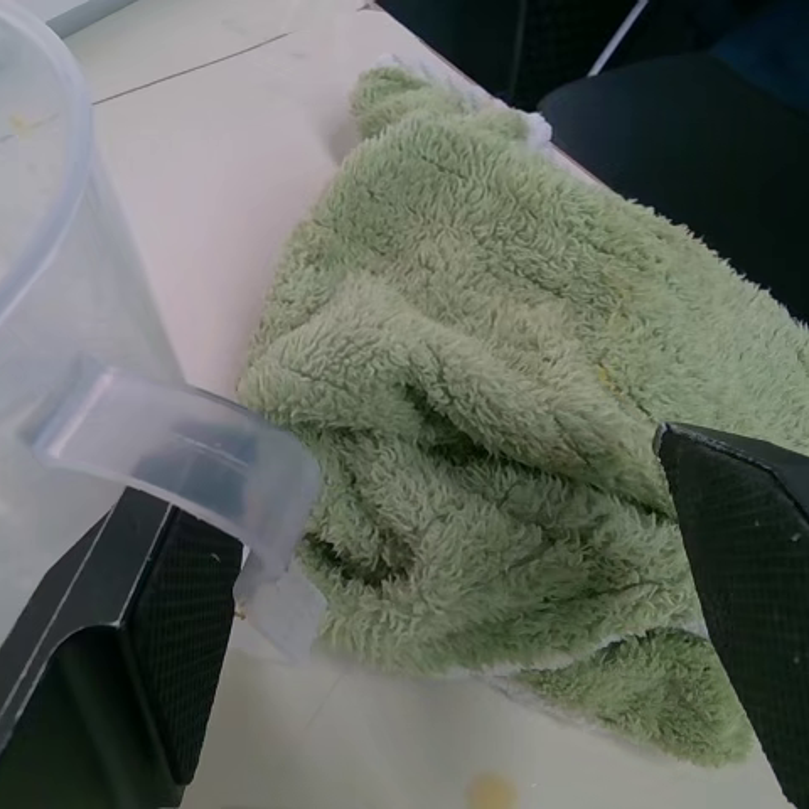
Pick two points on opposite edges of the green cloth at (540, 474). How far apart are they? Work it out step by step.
True size ≈ 10.2 cm
Edge pixels: (454, 671), (657, 212)
Size in the image = √((657 - 454)² + (671 - 212)²) = 502 px
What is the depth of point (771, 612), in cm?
7.0
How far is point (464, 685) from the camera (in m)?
0.13
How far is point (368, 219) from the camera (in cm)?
14.7
